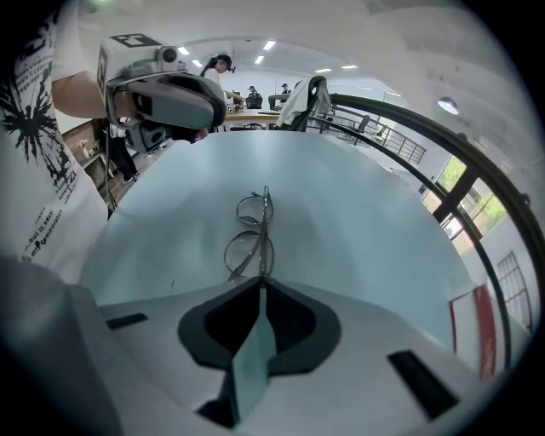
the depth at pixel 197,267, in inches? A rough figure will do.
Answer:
5 inches
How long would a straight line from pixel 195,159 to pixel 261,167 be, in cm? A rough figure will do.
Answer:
19 centimetres
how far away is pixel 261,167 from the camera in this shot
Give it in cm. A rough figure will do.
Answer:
29 centimetres
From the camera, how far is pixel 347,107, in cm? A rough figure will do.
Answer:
334 centimetres
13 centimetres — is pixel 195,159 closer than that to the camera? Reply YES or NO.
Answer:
NO
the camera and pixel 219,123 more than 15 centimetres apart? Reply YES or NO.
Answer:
NO
